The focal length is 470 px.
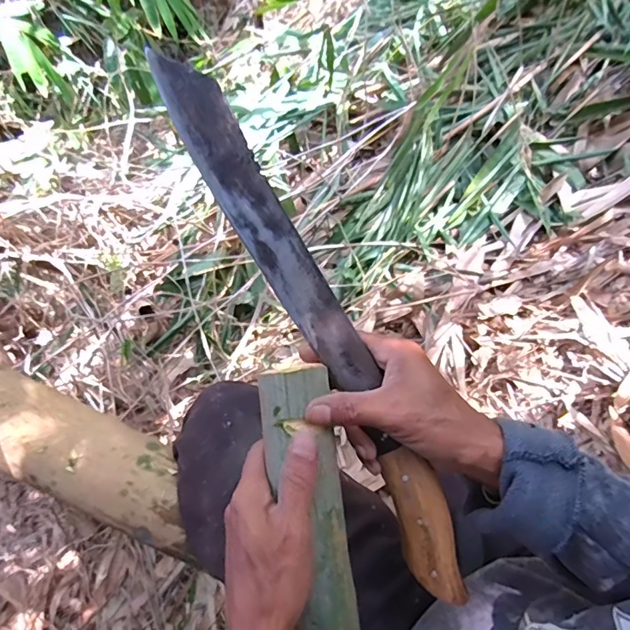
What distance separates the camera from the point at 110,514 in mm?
490

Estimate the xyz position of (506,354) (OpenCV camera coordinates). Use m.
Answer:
(0.443, 0.091, 1.078)

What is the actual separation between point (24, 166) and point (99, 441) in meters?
2.362

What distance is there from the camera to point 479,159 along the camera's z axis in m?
1.361

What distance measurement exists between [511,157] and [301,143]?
815 millimetres

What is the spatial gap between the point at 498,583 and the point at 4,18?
8.307ft

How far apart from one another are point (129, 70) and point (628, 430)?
243.5 centimetres

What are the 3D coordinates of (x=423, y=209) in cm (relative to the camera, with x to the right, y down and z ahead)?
(30.1, -29.4, 129.2)

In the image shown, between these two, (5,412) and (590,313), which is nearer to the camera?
(5,412)

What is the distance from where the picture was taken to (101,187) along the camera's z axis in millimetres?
1866

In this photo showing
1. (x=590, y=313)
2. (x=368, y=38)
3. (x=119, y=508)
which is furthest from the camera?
(x=368, y=38)

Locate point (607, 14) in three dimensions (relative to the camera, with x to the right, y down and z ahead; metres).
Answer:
(0.717, -0.736, 1.139)

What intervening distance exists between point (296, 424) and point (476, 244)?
3.268 feet

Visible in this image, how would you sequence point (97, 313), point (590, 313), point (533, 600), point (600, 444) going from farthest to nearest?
point (97, 313), point (590, 313), point (600, 444), point (533, 600)

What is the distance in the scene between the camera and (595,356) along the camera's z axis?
97.0cm

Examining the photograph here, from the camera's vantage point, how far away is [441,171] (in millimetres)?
1279

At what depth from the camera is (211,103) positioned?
0.334 m

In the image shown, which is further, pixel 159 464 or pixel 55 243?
pixel 55 243

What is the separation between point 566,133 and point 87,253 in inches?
66.21

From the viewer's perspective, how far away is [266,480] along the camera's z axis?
312mm

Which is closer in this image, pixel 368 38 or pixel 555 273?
pixel 555 273

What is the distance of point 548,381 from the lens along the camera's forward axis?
3.285ft

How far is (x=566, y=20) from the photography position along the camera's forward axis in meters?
1.287
